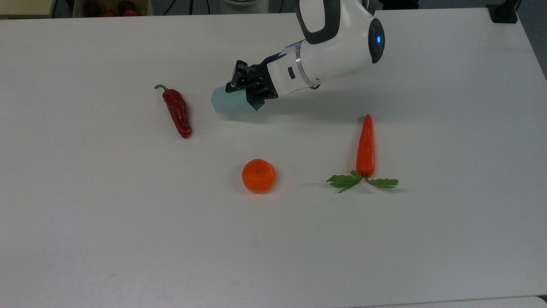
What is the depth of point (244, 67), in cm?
76.2
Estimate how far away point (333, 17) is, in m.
0.62
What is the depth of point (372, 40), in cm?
61.1
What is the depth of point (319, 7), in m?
0.62
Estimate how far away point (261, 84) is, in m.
0.80
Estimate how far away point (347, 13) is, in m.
0.62
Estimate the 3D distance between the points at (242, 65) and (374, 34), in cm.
26.9
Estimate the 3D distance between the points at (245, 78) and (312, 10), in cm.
22.9
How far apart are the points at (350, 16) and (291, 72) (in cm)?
13.6
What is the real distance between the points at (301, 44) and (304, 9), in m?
0.07
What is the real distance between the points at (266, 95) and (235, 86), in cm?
7.2
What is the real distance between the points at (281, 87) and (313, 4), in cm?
14.5
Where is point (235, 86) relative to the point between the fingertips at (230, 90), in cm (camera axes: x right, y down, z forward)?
1.7, 0.0, -4.2
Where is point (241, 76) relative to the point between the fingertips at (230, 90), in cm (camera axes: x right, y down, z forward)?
3.0, -2.1, -4.6
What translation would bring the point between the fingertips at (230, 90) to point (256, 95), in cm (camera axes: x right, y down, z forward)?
6.1, 1.4, -1.8
